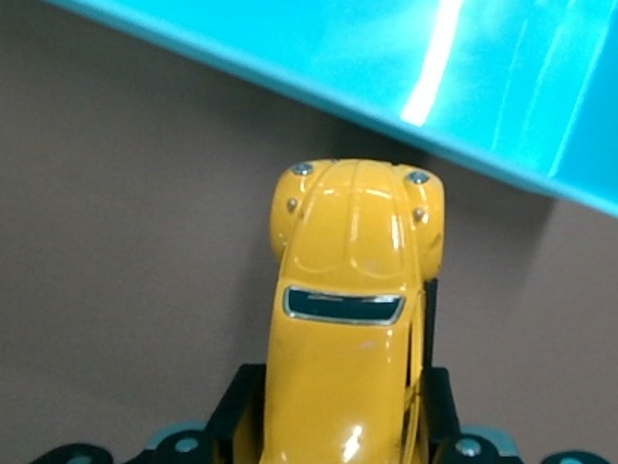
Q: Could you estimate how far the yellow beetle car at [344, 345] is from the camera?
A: approximately 14.1 cm
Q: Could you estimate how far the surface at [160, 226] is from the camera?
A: approximately 28.2 cm
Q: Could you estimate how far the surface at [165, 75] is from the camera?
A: approximately 27.6 cm
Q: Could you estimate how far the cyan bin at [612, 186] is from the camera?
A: approximately 21.7 cm
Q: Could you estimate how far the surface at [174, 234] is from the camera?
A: approximately 28.2 cm
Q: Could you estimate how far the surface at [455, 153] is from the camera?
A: approximately 20.5 cm
